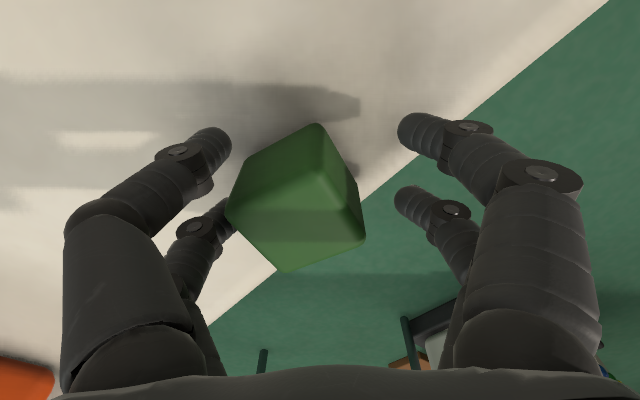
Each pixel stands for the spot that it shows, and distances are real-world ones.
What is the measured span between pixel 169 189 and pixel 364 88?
0.097 meters

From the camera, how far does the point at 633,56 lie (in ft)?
2.917

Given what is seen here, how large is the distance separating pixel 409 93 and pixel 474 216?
52.53 inches

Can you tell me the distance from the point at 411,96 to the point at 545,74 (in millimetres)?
1097

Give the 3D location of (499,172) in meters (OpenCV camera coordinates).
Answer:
(0.050, -0.008, 0.080)

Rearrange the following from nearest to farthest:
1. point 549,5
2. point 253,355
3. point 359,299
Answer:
point 549,5, point 359,299, point 253,355

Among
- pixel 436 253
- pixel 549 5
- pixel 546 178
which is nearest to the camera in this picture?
pixel 546 178

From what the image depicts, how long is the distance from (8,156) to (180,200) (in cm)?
14.7

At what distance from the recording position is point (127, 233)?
0.066 metres

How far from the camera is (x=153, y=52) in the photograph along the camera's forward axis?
0.418 feet

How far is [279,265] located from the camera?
139 mm

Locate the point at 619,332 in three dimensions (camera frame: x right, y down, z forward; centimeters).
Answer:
(199.6, 88.3, 191.3)

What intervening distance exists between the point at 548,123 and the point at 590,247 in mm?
822

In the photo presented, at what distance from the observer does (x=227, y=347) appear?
2.073m

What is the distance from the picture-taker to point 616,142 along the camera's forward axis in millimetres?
1067

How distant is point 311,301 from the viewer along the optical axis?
1712 millimetres

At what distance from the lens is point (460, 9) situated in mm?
117

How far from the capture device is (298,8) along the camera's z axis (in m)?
0.117

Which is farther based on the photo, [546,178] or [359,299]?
[359,299]

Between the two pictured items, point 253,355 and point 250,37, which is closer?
point 250,37

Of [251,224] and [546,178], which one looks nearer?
[546,178]

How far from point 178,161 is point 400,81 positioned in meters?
0.103

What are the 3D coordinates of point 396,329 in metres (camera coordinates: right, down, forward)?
(0.508, 0.860, 1.905)
